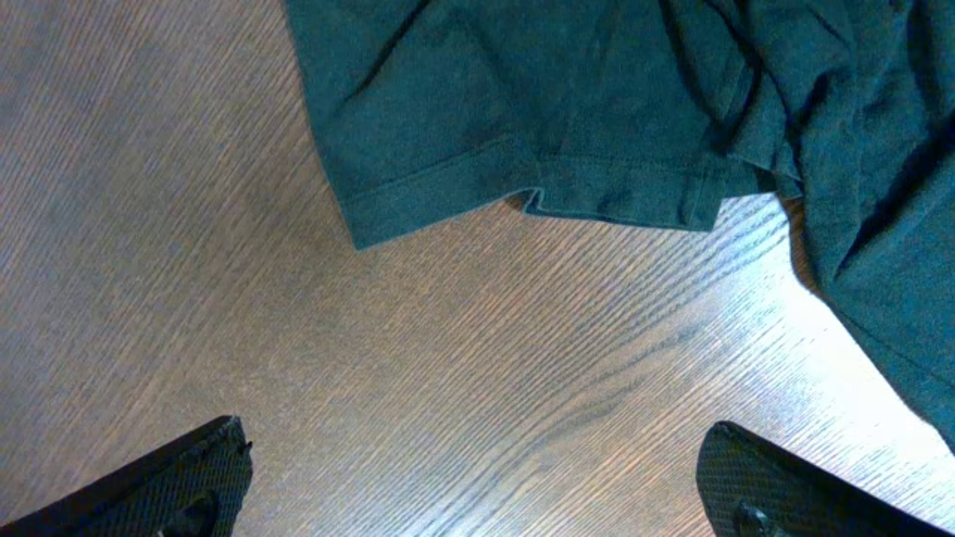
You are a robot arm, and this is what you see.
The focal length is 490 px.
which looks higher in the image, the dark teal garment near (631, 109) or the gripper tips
The dark teal garment near (631, 109)
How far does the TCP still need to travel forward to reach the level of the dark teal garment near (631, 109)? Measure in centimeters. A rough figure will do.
Around 13 cm
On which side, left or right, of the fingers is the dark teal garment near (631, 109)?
Right
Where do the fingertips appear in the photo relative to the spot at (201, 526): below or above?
Above
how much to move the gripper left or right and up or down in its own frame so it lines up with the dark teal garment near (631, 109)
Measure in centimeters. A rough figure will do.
Right 6 cm, then up 5 cm
